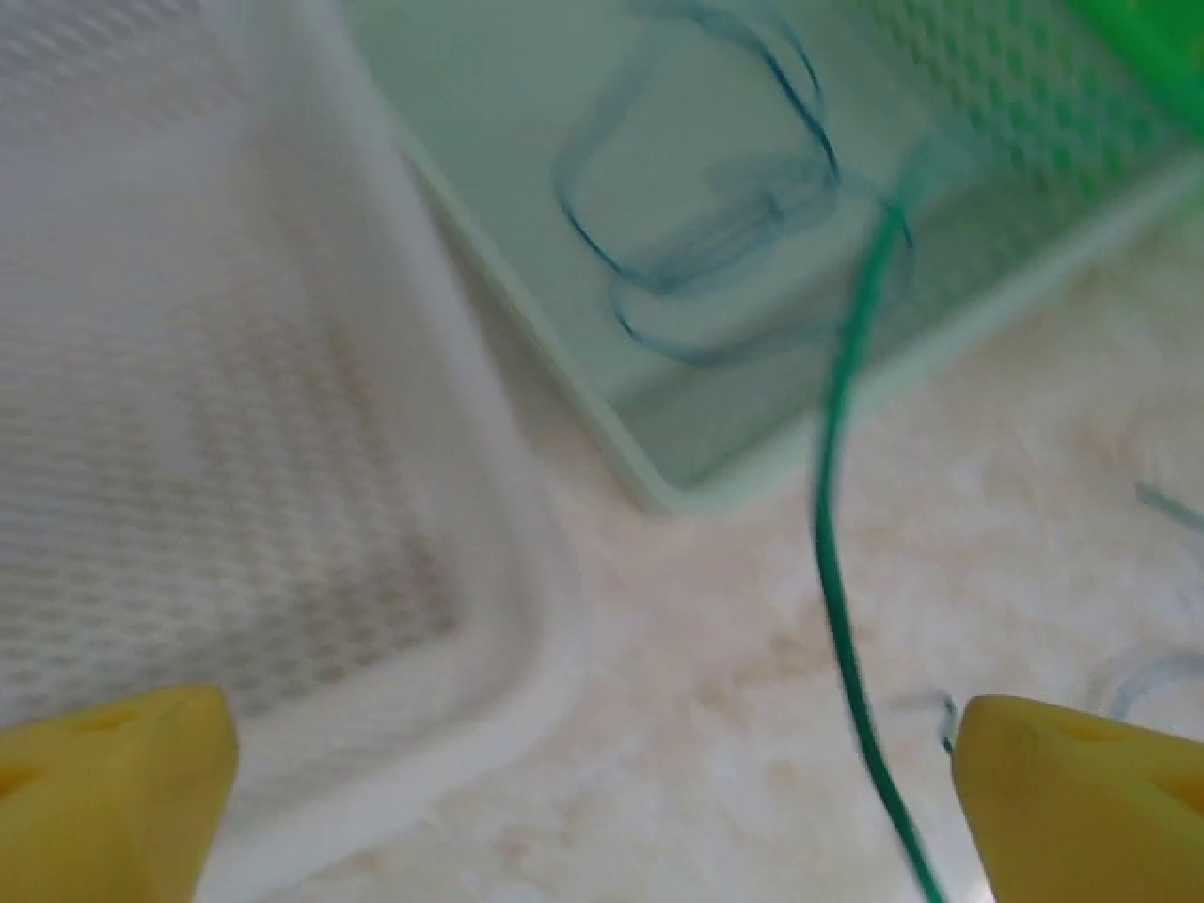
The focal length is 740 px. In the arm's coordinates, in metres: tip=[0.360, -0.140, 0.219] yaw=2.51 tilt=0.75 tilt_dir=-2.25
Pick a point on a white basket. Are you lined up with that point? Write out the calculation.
White basket: pixel (273, 493)
Where the gripper would land if it went straight down: (575, 702)
Offset right in the picture ~ -0.124 m
Offset up in the picture ~ 0.079 m
Picture right, in the arm's axes = (cos(yaw), sin(yaw)) = (cos(2.51), sin(2.51)) = (-0.807, 0.590)
Picture up, in the arm's axes = (-sin(yaw), cos(yaw)) = (-0.590, -0.807)
Move = offset right * picture right + offset up * picture up = -0.124 * (-0.807, 0.590) + 0.079 * (-0.590, -0.807) = (0.053, -0.137) m
Goal = tip + move = (0.360, -0.140) + (0.053, -0.137) = (0.413, -0.277) m
Length of the move = sqrt(0.053**2 + (-0.137)**2) = 0.147 m
Lined up (within 0.02 m)? 0.147 >= 0.02, so no
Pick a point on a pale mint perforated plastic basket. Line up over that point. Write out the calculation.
Pale mint perforated plastic basket: pixel (1073, 160)
Where the gripper would land if it went straight down: (575, 702)
Offset right in the picture ~ 0.214 m
Offset up in the picture ~ 0.221 m
Picture right, in the arm's axes = (cos(yaw), sin(yaw)) = (cos(2.51), sin(2.51)) = (-0.807, 0.590)
Picture up, in the arm's axes = (-sin(yaw), cos(yaw)) = (-0.590, -0.807)
Move = offset right * picture right + offset up * picture up = 0.214 * (-0.807, 0.590) + 0.221 * (-0.590, -0.807) = (-0.303, -0.052) m
Goal = tip + move = (0.360, -0.140) + (-0.303, -0.052) = (0.057, -0.192) m
Length of the move = sqrt((-0.303)**2 + (-0.052)**2) = 0.307 m
Already lined up (within 0.02 m)? 0.307 >= 0.02, so no
